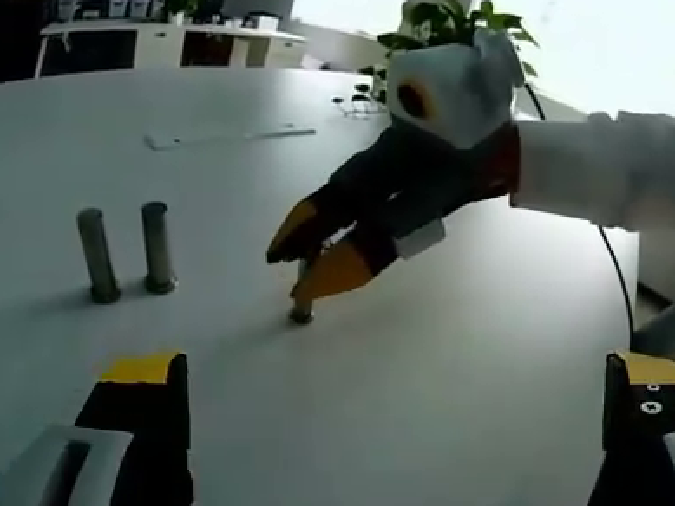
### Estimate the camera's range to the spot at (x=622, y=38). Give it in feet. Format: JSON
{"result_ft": 5.0}

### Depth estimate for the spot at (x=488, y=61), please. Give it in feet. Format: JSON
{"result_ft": 0.6}

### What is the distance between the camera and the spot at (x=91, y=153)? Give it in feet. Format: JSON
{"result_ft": 1.3}

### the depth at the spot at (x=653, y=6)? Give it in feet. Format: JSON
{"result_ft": 4.2}

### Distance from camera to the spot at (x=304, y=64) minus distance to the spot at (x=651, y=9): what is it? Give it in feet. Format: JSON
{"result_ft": 7.6}

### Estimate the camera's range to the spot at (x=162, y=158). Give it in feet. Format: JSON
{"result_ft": 1.4}

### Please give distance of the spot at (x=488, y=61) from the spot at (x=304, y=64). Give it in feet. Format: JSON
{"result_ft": 13.0}

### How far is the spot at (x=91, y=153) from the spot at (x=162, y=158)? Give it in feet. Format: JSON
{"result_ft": 0.3}

